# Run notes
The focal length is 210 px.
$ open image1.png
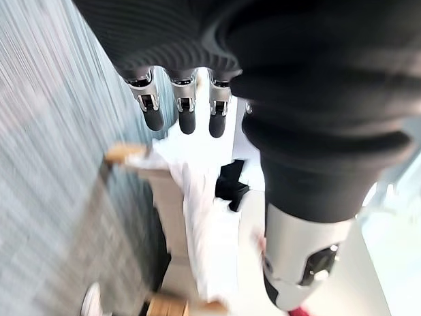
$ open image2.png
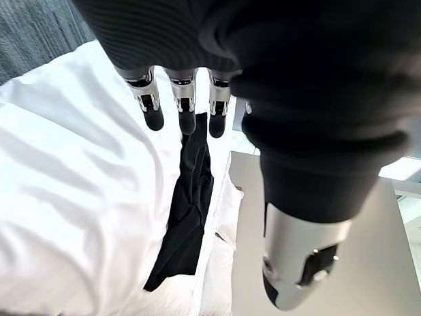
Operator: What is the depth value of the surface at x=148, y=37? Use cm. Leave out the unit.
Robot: 7.2
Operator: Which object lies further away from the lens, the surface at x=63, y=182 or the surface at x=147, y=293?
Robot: surface at x=147, y=293
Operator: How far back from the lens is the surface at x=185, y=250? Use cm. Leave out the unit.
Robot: 42.9
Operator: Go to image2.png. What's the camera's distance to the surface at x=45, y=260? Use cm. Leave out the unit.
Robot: 20.8
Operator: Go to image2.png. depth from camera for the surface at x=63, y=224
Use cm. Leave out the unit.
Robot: 22.1
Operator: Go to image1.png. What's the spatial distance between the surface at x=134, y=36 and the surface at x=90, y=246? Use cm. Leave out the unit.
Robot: 108.6
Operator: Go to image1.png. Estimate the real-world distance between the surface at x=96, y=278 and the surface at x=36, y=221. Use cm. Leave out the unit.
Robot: 50.1
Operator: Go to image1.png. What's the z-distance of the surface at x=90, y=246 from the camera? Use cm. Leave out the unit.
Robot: 93.3
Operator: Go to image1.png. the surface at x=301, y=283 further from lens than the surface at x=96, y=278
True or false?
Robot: False
